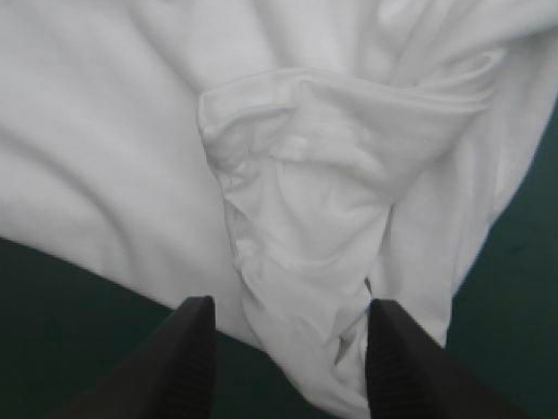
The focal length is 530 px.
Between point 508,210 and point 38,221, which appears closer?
point 508,210

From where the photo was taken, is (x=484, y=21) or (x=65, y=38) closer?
(x=484, y=21)

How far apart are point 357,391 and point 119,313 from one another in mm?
122

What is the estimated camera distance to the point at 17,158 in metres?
0.257

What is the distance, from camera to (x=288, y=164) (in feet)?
0.727

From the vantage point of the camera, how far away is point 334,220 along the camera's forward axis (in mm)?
220

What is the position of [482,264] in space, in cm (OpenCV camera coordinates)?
(8.5, 2.3, 22.4)

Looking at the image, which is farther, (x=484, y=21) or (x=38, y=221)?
(x=38, y=221)

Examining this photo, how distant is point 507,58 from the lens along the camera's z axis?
0.203 metres

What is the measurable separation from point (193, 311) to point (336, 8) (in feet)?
0.507

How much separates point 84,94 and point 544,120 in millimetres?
198

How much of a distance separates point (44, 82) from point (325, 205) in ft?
0.473

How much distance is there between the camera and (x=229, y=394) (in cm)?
26.1

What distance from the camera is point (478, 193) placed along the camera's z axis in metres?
0.212

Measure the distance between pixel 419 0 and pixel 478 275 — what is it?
115 millimetres

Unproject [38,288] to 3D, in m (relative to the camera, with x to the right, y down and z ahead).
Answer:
(-0.122, 0.040, 0.275)

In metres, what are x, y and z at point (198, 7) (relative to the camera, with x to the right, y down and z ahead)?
(-0.035, -0.088, 0.231)

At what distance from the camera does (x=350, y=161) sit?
0.705 feet

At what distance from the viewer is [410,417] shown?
87 millimetres

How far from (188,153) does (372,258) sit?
0.309ft

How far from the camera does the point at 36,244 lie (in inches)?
10.48
